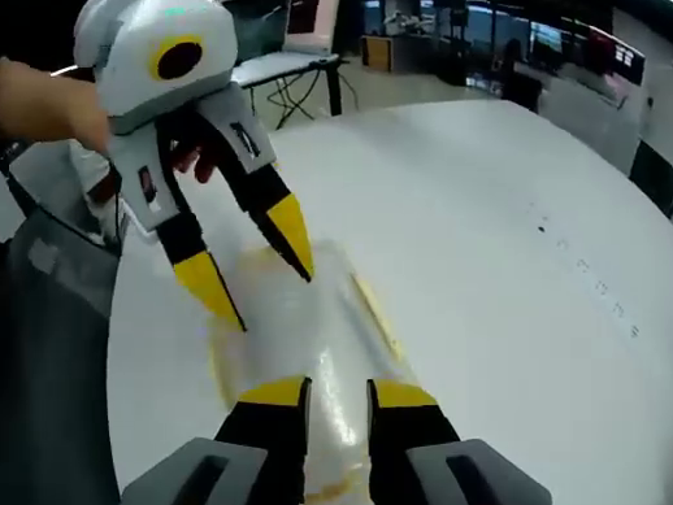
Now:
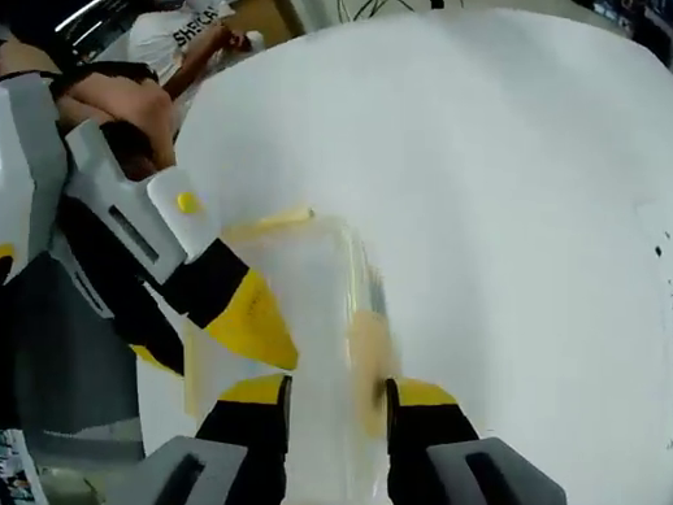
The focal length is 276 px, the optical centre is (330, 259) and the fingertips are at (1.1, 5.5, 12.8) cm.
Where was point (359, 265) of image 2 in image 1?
[346, 277]
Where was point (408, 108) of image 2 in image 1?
[334, 189]
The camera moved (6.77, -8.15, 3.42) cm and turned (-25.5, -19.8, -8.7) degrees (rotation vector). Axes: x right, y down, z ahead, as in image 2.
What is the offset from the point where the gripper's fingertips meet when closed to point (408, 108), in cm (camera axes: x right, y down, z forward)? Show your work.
Same point in image 1: (334, 189)
Lens distortion: too large to triangulate
Depth ≈ 25.1 cm
Right of the camera ≈ 8.2 cm
Down from the camera ≈ -15.9 cm
Offset = (right, down, depth) − fingertips = (8.2, -15.9, 25.1) − (1.1, 5.5, 12.8) = (7.1, -21.4, 12.3) cm
Is that point where the fingertips would close? no
